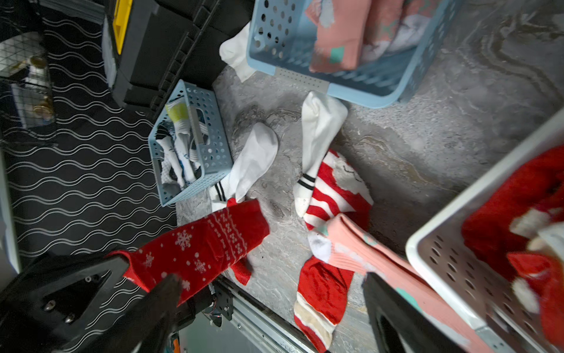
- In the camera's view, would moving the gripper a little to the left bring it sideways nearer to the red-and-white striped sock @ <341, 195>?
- no
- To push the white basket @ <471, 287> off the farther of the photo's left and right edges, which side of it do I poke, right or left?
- right
